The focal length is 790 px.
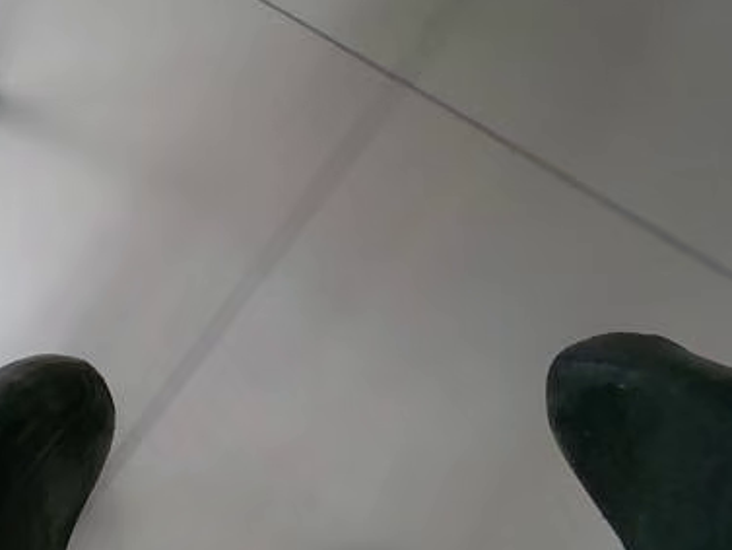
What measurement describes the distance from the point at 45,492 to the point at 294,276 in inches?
23.84

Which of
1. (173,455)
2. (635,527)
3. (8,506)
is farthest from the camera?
(173,455)

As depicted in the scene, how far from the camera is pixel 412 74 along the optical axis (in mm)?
739

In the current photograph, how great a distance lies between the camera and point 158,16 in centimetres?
76.6

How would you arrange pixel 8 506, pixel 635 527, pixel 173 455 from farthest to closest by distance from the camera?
pixel 173 455
pixel 635 527
pixel 8 506

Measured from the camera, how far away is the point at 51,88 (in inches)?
29.45

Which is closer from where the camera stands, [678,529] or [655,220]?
[678,529]

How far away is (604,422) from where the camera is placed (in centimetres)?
9.4

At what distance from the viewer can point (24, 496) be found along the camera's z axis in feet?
0.232

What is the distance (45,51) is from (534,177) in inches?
19.42

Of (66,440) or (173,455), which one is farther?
(173,455)

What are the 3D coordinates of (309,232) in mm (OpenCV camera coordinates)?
(-52, -38, 691)

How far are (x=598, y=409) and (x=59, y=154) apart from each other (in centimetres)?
72.9

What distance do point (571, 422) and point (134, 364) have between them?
61.5cm

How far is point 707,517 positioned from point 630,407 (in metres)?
0.015

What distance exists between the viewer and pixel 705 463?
77 millimetres

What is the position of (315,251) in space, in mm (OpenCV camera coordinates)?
(-46, -21, 686)

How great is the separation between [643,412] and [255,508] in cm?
58.6

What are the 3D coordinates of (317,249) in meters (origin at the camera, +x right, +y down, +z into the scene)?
(-0.045, -0.022, 0.686)

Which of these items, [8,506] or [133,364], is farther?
[133,364]

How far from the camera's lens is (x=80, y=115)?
742mm

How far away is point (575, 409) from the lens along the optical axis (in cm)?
10.0

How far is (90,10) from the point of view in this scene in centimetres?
76.7
